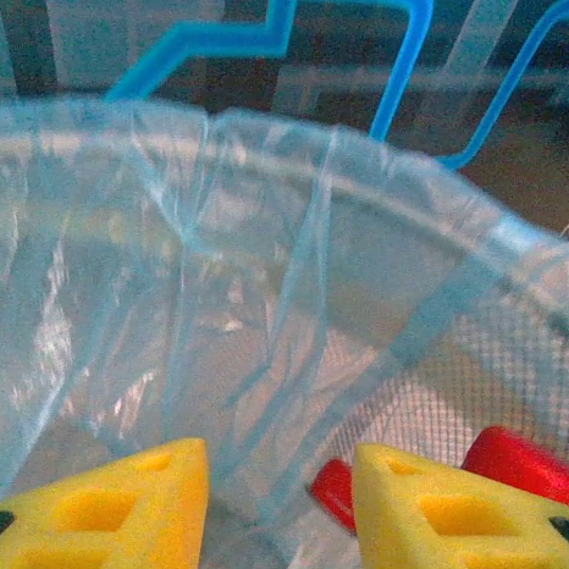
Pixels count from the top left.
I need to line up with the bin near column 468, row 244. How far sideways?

52mm right.

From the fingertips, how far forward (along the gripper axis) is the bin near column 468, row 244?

Roughly 57mm.

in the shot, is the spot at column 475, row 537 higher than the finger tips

No.

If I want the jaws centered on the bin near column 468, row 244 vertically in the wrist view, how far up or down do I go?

25mm up.

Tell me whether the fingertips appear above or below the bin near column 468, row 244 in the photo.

Below.

